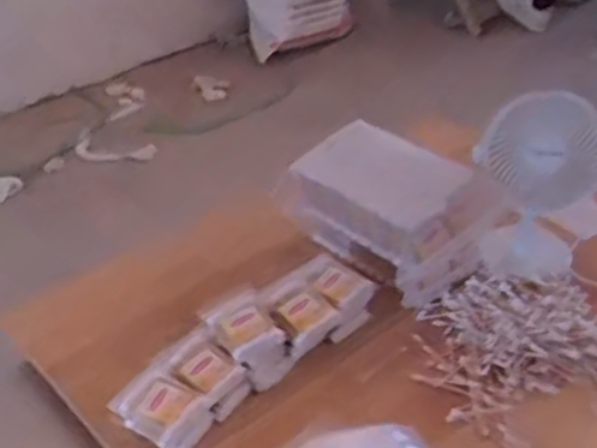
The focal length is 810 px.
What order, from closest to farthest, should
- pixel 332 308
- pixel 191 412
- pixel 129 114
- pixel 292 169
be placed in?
pixel 191 412
pixel 332 308
pixel 292 169
pixel 129 114

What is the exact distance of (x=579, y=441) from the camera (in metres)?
0.796

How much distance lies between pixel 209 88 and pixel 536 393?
6.046 ft

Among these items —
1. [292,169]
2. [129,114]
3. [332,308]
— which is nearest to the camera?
[332,308]

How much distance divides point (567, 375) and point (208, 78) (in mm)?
1827

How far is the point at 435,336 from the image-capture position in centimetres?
90.5

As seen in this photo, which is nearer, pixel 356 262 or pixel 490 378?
pixel 490 378

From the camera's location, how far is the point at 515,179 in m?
0.939

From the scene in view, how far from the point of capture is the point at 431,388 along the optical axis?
86.9 centimetres

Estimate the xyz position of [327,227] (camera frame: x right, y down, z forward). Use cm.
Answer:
(3.6, 0.5, 101.9)

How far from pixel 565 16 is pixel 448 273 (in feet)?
6.581

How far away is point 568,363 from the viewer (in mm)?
850

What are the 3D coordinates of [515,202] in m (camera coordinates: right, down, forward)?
(0.256, -0.025, 0.955)

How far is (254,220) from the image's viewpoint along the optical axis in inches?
43.25

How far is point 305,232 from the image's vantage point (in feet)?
3.491

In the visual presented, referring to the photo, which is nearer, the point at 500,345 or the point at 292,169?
the point at 500,345

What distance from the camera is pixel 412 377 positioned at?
0.884 m

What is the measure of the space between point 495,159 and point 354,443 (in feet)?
1.217

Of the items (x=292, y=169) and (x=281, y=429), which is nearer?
(x=281, y=429)

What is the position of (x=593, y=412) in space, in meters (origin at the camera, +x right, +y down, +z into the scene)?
(0.305, 0.195, 0.827)

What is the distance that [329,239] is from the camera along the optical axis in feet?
3.446

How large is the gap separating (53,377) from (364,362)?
14.25 inches

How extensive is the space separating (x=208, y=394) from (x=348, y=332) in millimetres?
208
